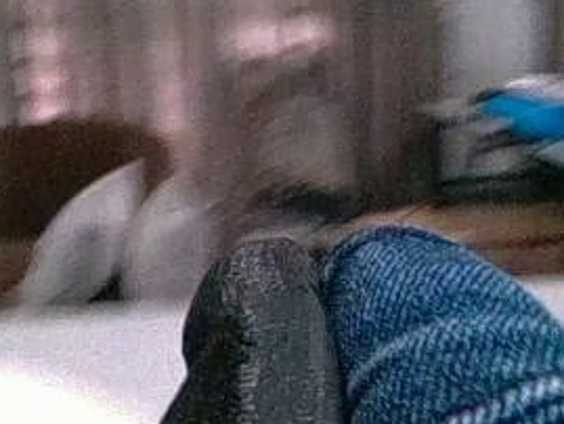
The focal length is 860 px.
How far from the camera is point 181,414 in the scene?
0.214 feet

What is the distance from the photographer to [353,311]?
8.3cm

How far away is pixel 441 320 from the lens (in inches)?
3.01

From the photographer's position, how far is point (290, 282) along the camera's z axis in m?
0.081

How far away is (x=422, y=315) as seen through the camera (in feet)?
0.257

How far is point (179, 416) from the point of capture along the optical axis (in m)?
0.065

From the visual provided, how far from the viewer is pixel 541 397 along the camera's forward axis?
62 millimetres
